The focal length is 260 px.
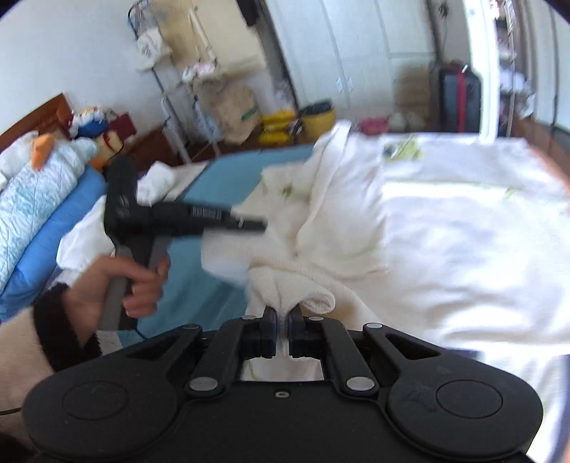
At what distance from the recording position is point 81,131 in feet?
3.42

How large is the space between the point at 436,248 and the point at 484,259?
0.08 metres

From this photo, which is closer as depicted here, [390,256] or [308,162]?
[390,256]

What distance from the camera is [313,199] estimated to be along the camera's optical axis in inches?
17.86

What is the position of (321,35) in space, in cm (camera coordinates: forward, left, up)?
(134.6, -26.7, 141.7)

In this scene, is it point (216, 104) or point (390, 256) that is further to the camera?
point (216, 104)

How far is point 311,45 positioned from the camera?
1407mm

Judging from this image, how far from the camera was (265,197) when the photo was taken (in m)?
0.53

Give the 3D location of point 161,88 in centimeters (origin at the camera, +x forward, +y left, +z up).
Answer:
(171.5, 96.8, 129.3)

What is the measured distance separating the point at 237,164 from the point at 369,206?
1.553 ft

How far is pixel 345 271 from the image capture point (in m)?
0.35

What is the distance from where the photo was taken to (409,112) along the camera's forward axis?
1.57m

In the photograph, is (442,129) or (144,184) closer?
(144,184)

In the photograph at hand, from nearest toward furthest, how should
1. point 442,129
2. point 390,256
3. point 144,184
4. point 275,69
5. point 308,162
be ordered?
point 390,256, point 308,162, point 144,184, point 442,129, point 275,69

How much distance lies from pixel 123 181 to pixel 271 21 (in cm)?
181.9

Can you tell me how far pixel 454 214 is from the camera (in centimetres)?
37.5

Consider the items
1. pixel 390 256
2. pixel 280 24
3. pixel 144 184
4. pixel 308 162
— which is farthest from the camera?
pixel 280 24

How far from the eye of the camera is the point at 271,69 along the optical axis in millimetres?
1659

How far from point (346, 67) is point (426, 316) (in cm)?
181.3

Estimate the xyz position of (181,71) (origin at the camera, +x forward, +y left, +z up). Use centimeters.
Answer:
(179.1, 84.3, 150.3)

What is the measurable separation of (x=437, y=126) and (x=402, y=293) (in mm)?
1121

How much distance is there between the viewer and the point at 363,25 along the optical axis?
1240mm

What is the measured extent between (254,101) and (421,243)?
1719 mm
